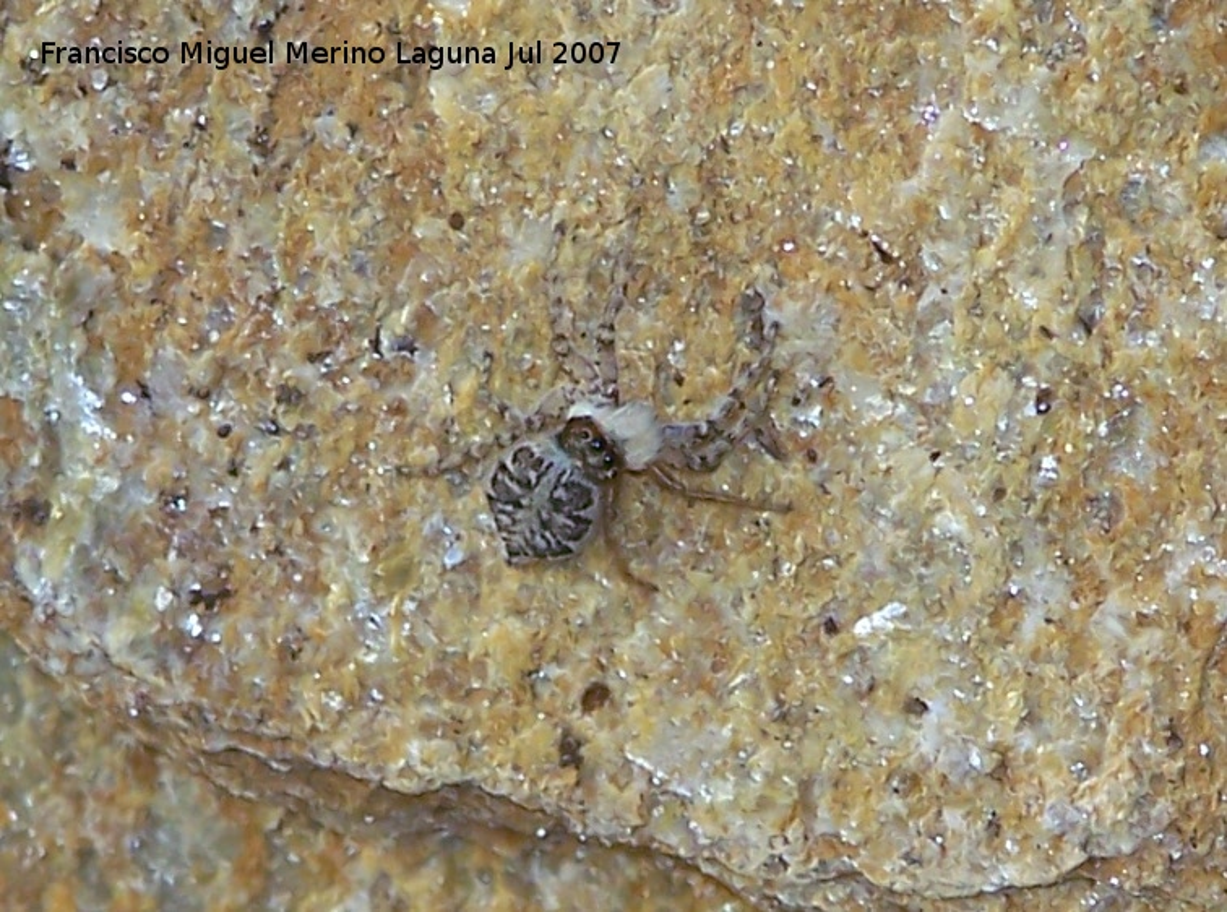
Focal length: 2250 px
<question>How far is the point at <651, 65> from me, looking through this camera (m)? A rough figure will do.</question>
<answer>Approx. 0.08 m</answer>
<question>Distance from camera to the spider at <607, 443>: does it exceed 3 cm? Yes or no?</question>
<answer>Yes</answer>
